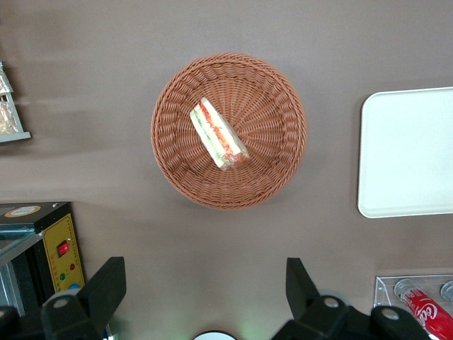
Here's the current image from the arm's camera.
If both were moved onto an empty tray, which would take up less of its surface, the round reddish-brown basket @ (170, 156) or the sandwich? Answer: the sandwich
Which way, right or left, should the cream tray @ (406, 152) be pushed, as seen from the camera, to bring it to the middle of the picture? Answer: left
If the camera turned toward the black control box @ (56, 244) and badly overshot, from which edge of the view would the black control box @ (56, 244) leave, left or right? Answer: right
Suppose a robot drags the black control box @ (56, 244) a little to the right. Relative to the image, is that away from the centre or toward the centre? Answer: toward the centre
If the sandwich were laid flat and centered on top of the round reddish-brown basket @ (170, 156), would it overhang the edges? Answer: no
